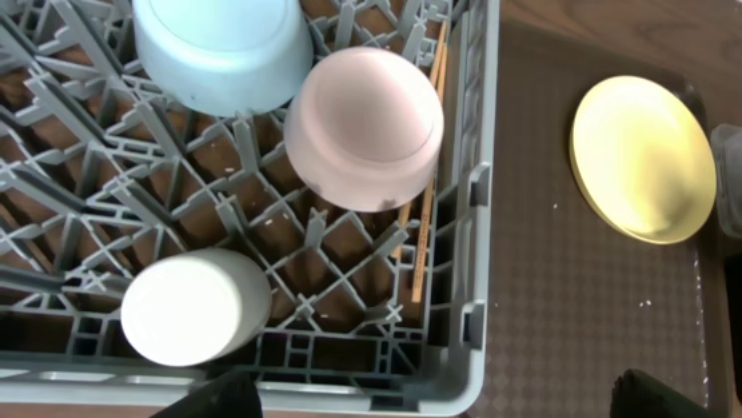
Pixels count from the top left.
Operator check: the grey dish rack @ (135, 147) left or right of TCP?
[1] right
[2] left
2
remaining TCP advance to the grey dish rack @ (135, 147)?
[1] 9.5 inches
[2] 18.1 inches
1
